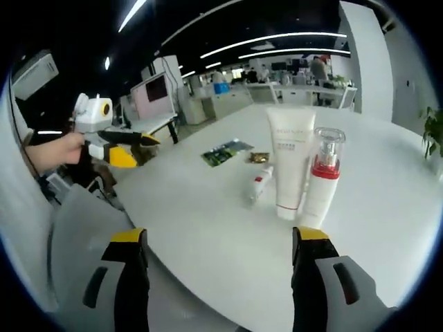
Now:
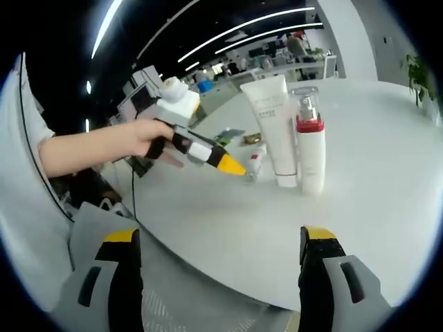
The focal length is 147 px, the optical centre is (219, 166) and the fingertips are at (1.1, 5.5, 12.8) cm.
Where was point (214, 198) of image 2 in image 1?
[209, 210]
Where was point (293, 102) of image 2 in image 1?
[316, 142]
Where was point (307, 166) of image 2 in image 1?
[310, 206]
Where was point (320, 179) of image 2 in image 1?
[319, 221]
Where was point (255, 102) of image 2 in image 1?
[277, 130]
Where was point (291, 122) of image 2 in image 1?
[307, 161]
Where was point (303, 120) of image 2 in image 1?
[320, 163]
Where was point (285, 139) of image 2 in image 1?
[297, 175]
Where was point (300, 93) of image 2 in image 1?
[326, 135]
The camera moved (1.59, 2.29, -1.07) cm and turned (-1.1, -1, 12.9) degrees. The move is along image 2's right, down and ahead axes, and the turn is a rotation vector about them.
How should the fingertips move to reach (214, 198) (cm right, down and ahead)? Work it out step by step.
Match in image 1: (209, 210)
Lens distortion: too large to triangulate
Estimated depth ≈ 31.3 cm
Right of the camera = (x - centre x) · depth / focal length = (214 - 219) · 31.3 / 147 = -1.1 cm
Down from the camera = (y - centre y) · depth / focal length = (198 - 166) · 31.3 / 147 = 6.8 cm
Offset = (right, down, depth) - fingertips = (-1.1, 6.8, 31.3) - (1.1, 5.5, 12.8) = (-2.2, 1.3, 18.5) cm
Would the fingertips close on that exact spot? no
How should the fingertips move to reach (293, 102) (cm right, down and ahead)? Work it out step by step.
Match in image 1: (316, 142)
Lens distortion: too large to triangulate
Estimated depth ≈ 15.0 cm
Right of the camera ≈ 9.0 cm
Down from the camera ≈ -7.8 cm
Offset = (right, down, depth) - fingertips = (9.0, -7.8, 15.0) - (1.1, 5.5, 12.8) = (7.9, -13.3, 2.2) cm
Would the fingertips close on that exact spot? no
